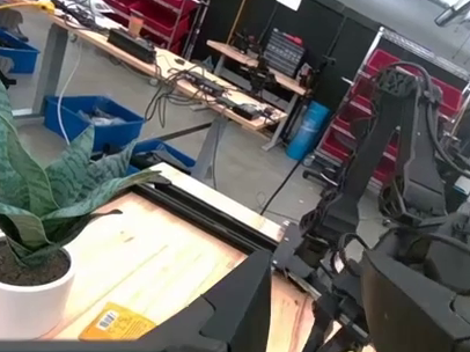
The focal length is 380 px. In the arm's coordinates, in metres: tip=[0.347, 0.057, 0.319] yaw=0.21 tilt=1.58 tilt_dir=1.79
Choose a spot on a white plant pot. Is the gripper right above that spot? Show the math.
White plant pot: at (7, 312)
Where the gripper would land: below the picture
Error right in the picture ≈ -0.177 m
Error up in the picture ≈ 0.203 m
Picture right, in the arm's axes = (cos(yaw), sin(yaw)) = (cos(0.21), sin(0.21)) = (0.978, 0.208)
Picture up, in the arm's axes = (-sin(yaw), cos(yaw)) = (-0.208, 0.978)
Move = error right · picture right + error up · picture up = -0.177 · (0.978, 0.208) + 0.203 · (-0.208, 0.978) = (-0.215, 0.162) m
Target = tip + move = (0.347, 0.057) + (-0.215, 0.162) = (0.132, 0.219) m
Distance to move = √((-0.215)² + 0.162²) = 0.269 m
Lined up (within 0.02 m)? 0.269 ≥ 0.02, so no
